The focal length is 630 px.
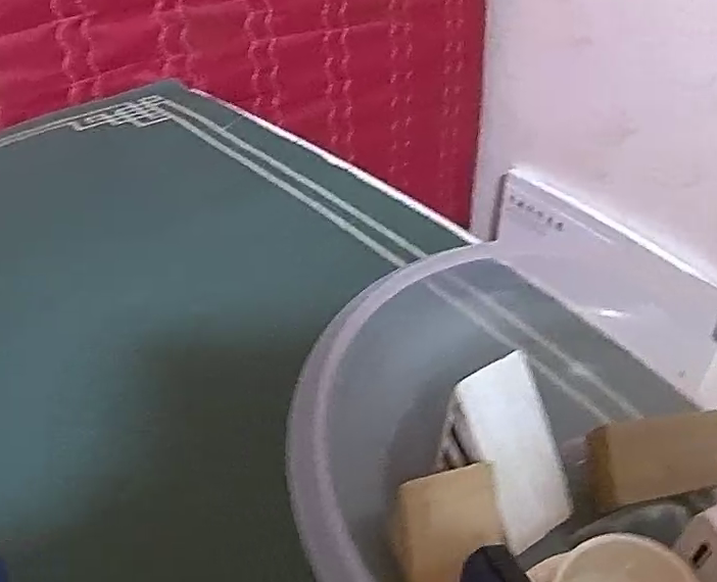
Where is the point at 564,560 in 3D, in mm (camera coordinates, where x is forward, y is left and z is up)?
(151, -58, -68)

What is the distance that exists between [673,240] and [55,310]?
0.76 metres

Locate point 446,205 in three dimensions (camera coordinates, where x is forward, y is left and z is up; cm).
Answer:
(98.7, -14.1, 13.5)

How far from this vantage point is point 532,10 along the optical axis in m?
0.82

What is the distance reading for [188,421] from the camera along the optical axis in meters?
0.22

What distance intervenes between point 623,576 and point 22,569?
18.1 centimetres

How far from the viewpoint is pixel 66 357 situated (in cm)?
24.3

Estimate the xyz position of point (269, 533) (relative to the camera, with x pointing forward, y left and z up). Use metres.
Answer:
(0.184, 0.026, -0.075)

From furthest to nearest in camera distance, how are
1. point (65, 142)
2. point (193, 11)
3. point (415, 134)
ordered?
point (415, 134) > point (193, 11) > point (65, 142)

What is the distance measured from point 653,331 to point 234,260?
8.10 inches

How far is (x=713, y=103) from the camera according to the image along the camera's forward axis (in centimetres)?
66.0

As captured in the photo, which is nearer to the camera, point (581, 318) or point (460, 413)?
point (460, 413)

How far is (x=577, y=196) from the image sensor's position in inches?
34.72

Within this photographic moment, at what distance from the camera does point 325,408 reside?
0.602 ft

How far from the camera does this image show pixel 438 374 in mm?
243

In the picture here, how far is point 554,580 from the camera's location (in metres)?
0.15

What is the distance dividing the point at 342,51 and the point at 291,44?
0.242ft

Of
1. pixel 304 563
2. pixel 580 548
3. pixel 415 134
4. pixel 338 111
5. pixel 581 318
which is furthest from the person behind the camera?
pixel 415 134

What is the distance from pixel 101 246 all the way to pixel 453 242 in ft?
0.61

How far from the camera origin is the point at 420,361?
0.24 meters

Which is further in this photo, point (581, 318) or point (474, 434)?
point (581, 318)

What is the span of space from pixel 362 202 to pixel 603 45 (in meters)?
0.58

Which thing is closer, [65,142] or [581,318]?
[581,318]
